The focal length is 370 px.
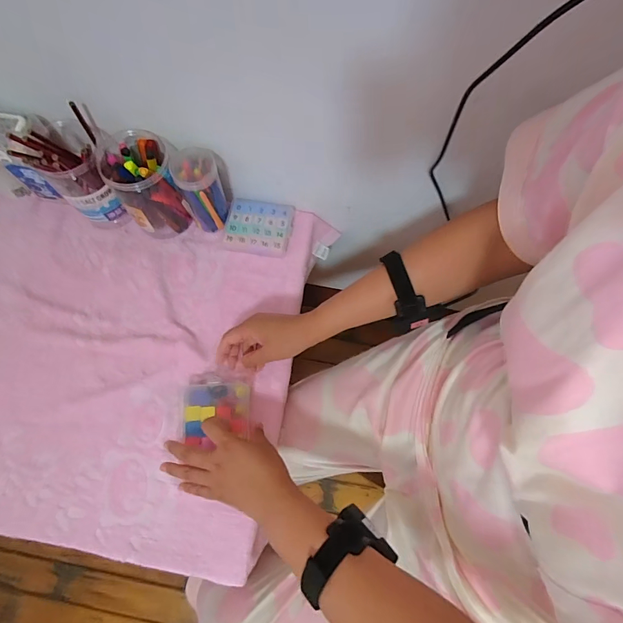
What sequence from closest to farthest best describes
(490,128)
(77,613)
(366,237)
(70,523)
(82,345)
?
1. (490,128)
2. (70,523)
3. (82,345)
4. (366,237)
5. (77,613)

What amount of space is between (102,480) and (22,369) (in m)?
0.217

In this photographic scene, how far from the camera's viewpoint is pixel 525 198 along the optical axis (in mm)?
320

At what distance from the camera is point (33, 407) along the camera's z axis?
559mm

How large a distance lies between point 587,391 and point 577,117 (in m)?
0.206

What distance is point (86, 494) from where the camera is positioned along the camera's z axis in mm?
520

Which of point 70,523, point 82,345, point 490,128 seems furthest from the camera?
point 82,345

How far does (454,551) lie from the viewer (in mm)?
409

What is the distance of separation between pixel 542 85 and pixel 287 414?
0.510 m

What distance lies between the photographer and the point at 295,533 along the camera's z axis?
35.3cm

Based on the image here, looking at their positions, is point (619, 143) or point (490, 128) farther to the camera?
point (490, 128)

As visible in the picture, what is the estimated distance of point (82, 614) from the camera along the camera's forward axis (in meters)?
0.925

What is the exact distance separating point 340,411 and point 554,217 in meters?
0.354

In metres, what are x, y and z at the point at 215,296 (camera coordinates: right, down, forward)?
(-0.160, -0.024, 0.616)

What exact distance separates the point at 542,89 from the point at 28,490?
814 millimetres

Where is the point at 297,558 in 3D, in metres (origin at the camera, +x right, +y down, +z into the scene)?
(-0.013, 0.229, 0.344)

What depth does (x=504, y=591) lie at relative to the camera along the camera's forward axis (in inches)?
14.39

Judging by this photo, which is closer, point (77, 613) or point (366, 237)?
point (366, 237)

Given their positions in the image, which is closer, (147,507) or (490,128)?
(490,128)

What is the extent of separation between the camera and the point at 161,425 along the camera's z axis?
21.59 inches

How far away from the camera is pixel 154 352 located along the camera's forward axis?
1.883 ft

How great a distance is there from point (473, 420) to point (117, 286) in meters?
0.571

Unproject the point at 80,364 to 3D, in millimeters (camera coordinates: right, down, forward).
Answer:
(-356, 81, 573)
